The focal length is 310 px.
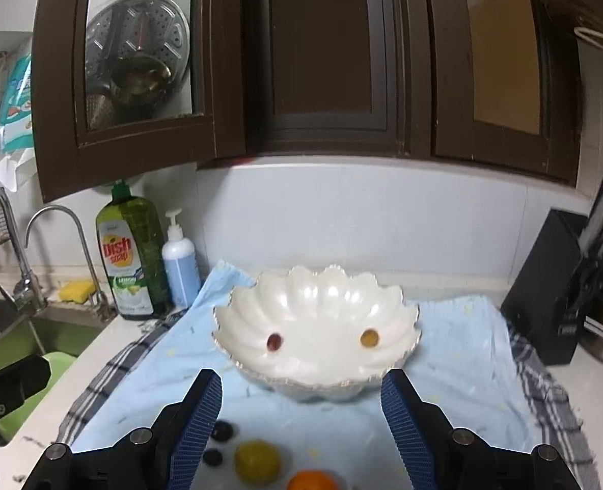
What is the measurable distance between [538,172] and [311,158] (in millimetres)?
460

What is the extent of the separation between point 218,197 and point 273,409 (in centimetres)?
36.1

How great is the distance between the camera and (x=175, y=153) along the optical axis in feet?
1.39

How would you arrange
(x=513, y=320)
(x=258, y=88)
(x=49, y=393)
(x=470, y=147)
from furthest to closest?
(x=258, y=88), (x=470, y=147), (x=513, y=320), (x=49, y=393)

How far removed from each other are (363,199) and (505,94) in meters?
0.37

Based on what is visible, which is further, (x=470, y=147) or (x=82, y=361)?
(x=470, y=147)

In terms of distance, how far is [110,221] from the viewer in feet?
1.46

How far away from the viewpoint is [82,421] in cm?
28.6

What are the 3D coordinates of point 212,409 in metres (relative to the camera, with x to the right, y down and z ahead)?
(-0.032, 0.058, 0.097)

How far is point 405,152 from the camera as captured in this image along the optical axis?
0.56 metres

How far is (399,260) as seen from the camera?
1.762 ft

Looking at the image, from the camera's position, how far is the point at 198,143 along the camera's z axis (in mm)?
447

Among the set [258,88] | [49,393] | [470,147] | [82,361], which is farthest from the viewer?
[258,88]

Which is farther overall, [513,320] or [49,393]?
[513,320]

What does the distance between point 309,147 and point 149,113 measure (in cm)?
30.2

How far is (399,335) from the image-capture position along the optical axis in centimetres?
40.7

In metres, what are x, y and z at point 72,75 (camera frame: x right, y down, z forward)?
(-0.284, -0.229, 0.275)

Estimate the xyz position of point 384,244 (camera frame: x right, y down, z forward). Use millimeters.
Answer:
(142, -3, 529)

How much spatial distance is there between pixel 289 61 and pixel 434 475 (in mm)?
683

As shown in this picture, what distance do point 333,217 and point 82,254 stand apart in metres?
0.59

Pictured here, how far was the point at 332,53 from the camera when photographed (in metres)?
0.56

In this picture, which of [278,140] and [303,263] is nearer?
[303,263]

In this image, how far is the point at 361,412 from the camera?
324 millimetres
